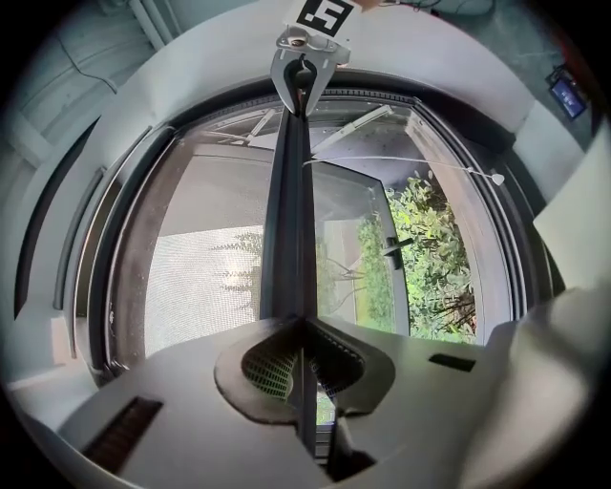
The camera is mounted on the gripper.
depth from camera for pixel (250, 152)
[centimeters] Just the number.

43.4

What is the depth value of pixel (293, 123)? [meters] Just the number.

0.176

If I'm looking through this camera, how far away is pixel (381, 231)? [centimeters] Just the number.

52.1

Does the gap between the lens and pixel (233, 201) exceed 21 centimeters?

yep

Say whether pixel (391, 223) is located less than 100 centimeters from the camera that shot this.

yep

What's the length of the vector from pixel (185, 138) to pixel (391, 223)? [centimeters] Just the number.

80.1

